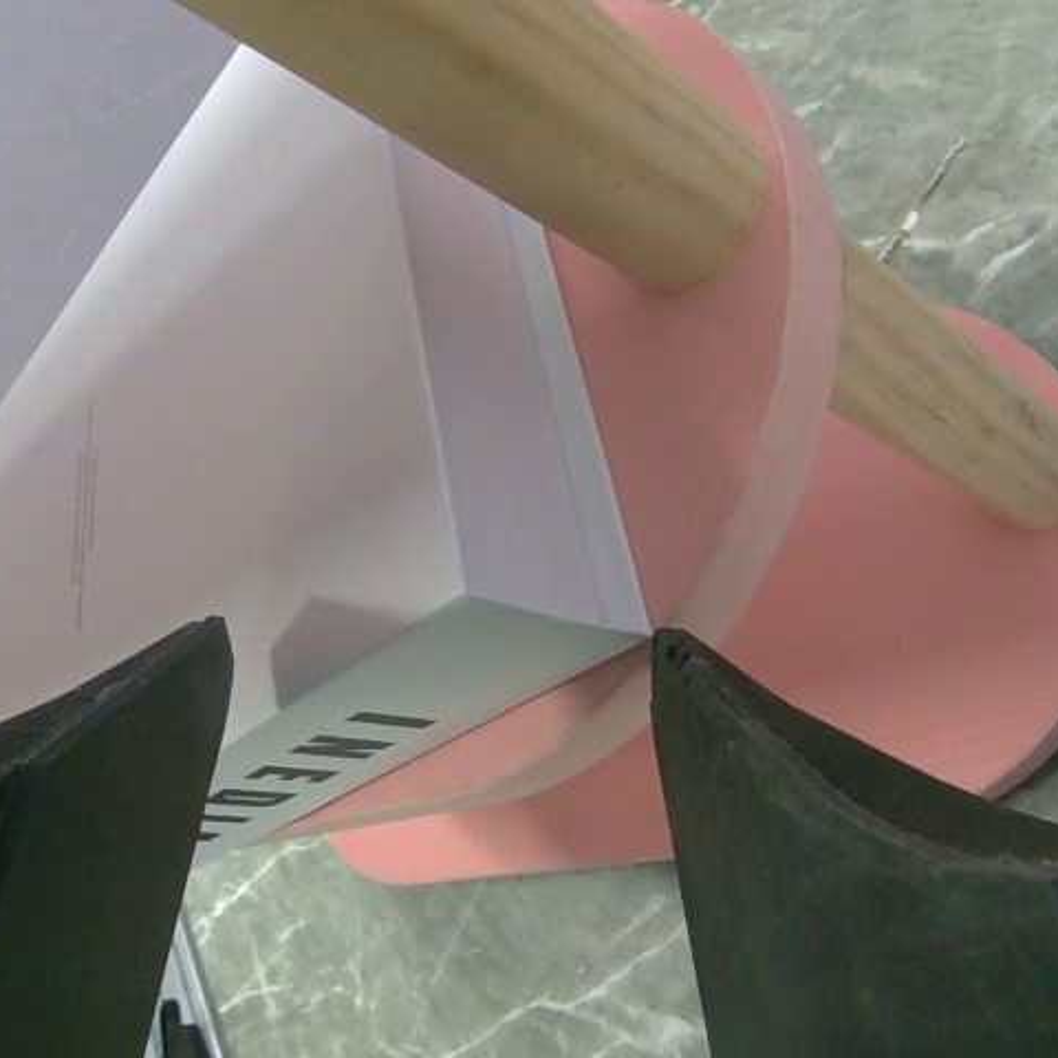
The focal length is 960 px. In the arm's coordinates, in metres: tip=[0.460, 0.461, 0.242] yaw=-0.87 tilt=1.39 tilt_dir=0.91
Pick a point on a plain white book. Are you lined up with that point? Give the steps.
Plain white book: pixel (285, 450)
Spot straight below the gripper: (432, 644)
Offset right in the picture ≈ -0.024 m
Offset up in the picture ≈ 0.038 m
Picture right, in the arm's axes = (cos(yaw), sin(yaw)) = (cos(-0.87), sin(-0.87)) = (0.645, -0.764)
Picture up, in the arm's axes = (-sin(yaw), cos(yaw)) = (0.764, 0.645)
Move = offset right × picture right + offset up × picture up = -0.024 × (0.645, -0.764) + 0.038 × (0.764, 0.645) = (0.014, 0.043) m
Goal = tip + move = (0.460, 0.461) + (0.014, 0.043) = (0.474, 0.504) m
Distance to move = √(0.014² + 0.043²) = 0.045 m
Lined up (within 0.02 m)? 0.045 ≥ 0.02, so no
